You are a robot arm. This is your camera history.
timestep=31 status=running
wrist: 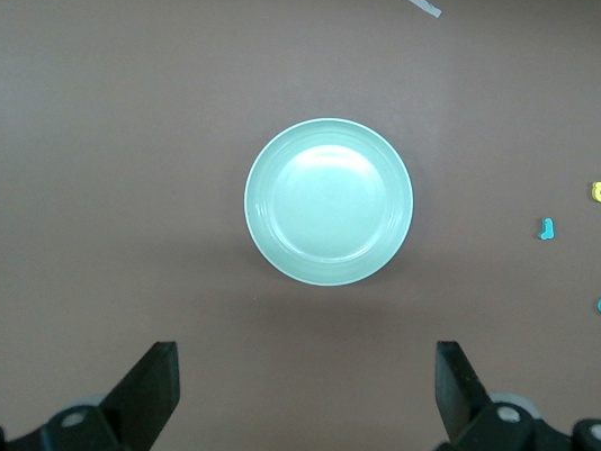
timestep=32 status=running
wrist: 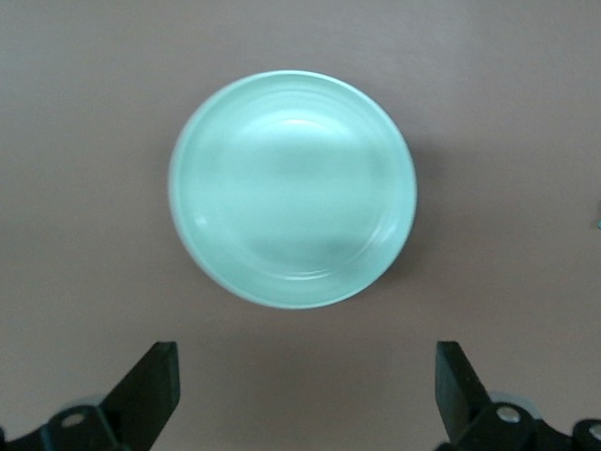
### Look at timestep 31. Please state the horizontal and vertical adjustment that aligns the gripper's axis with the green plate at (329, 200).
2 mm to the right, 12 mm up

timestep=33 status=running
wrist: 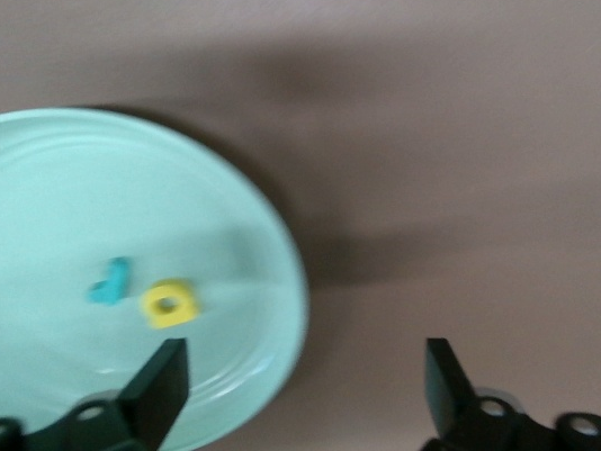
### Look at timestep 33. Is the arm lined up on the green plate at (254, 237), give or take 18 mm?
no

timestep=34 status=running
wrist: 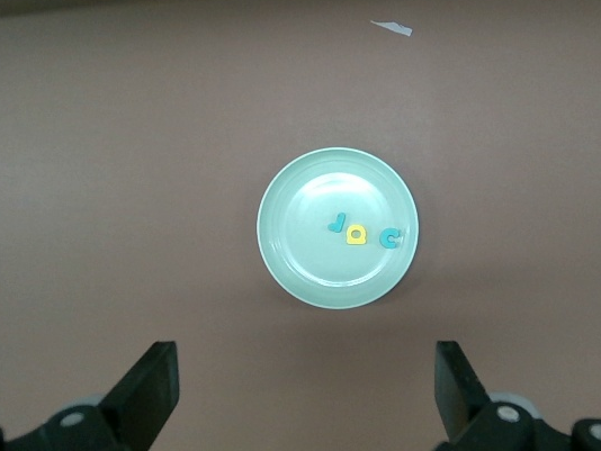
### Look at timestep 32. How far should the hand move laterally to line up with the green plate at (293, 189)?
26 mm to the left

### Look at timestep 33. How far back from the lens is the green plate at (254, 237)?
214 mm

